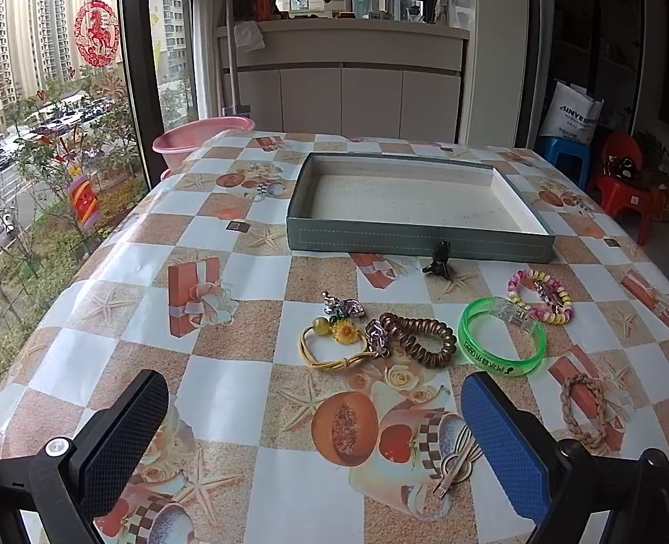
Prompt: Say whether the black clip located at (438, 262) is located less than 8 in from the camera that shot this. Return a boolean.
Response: false

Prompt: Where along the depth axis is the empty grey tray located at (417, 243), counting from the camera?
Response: 13.5 in

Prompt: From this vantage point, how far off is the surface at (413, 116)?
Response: 61.7 in

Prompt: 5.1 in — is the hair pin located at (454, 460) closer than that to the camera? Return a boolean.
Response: false

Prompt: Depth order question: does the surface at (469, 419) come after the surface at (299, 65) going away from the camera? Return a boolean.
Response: false

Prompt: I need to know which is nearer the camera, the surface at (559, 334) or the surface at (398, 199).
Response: the surface at (559, 334)

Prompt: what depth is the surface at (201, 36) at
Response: 50.7 in

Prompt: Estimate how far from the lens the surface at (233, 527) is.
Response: 5.8 in

